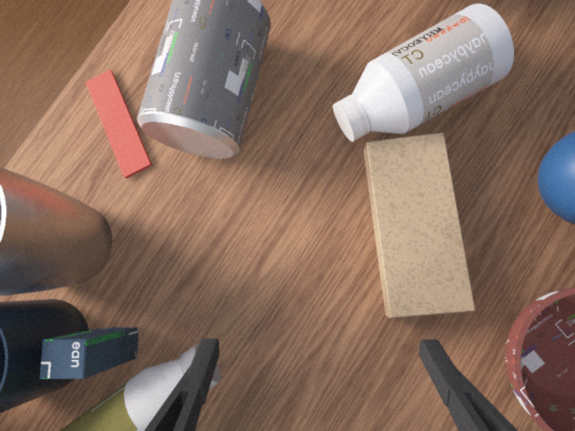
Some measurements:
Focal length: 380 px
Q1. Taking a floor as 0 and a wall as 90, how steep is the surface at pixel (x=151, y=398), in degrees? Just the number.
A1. 21

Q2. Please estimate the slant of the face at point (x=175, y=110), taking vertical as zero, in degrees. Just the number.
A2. 84

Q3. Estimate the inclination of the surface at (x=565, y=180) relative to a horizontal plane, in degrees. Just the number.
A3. 64

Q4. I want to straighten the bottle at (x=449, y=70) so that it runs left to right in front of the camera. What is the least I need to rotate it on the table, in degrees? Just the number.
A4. 29

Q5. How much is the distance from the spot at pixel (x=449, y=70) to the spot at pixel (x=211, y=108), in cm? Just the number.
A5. 15.6

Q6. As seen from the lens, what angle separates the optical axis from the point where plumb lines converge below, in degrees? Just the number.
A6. 12

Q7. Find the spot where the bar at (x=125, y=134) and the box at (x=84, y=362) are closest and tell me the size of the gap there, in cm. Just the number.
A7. 12.0

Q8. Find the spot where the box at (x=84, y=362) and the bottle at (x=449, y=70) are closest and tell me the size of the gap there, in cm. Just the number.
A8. 21.4

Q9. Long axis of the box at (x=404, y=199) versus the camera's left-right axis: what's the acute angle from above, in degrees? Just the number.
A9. 85

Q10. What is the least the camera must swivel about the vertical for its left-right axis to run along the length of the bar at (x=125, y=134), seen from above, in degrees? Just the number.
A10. 64

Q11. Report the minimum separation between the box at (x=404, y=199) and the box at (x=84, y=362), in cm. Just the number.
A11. 18.7

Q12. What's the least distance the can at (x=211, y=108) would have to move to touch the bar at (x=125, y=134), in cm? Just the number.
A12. 2.4

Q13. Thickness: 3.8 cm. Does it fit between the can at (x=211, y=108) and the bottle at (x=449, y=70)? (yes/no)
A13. Yes.

